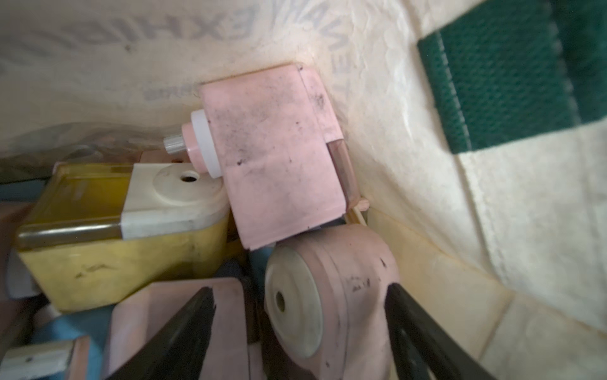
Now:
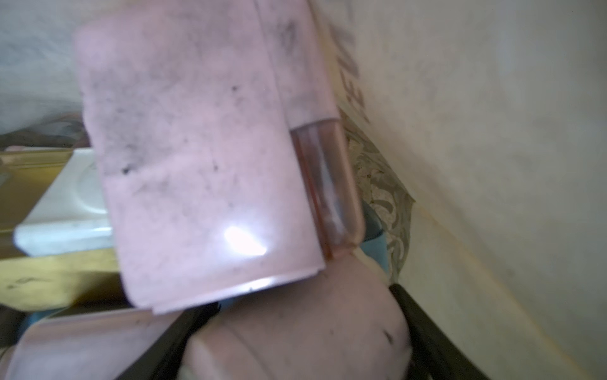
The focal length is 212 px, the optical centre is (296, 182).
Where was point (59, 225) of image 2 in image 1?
[153, 212]
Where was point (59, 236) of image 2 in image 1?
[152, 220]
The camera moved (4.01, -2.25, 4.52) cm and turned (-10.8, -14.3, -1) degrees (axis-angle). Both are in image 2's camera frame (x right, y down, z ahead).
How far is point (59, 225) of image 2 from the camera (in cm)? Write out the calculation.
Match in image 1: (153, 212)
Lens distortion: small
Corrected for the turn = (153, 212) rotated by (10.8, 14.3, 1) degrees = (221, 169)
Shift in x = 221 - 59 = 162 px
Pixels from centre = 221 - 296 = -75 px
Depth = (focal length · move right - pixels from centre · move ahead) / shift = (212 · 4.01 - (-75) · 4.52) / 162 = (850.12 - (-339)) / 162 = 1189.12 / 162 = 7.3 cm
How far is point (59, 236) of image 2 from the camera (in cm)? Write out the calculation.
Match in image 1: (152, 220)
Lens distortion: small
Corrected for the turn = (152, 220) rotated by (10.8, 14.3, 1) degrees = (220, 176)
Shift in x = 220 - 59 = 161 px
Pixels from centre = 220 - 296 = -76 px
Depth = (focal length · move right - pixels from centre · move ahead) / shift = (212 · 4.01 - (-76) · 4.52) / 161 = (850.12 - (-343.52)) / 161 = 1193.64 / 161 = 7.4 cm
